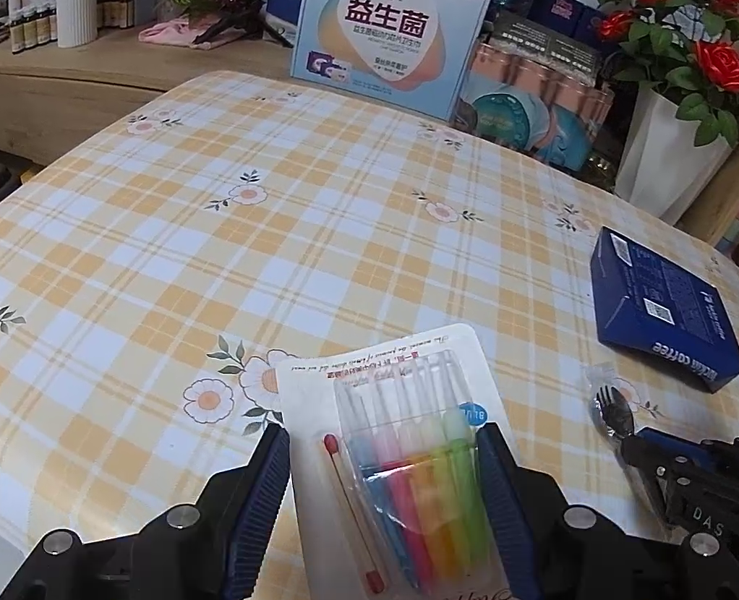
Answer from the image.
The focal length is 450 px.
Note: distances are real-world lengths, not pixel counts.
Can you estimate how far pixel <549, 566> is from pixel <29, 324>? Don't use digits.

two hundred eighty-five millimetres

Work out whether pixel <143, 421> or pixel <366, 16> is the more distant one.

pixel <366, 16>

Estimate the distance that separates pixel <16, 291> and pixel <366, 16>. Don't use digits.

five hundred eighty-three millimetres

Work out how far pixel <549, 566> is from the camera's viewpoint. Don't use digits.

sixty-one millimetres

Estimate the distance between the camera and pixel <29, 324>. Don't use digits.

two hundred fourteen millimetres

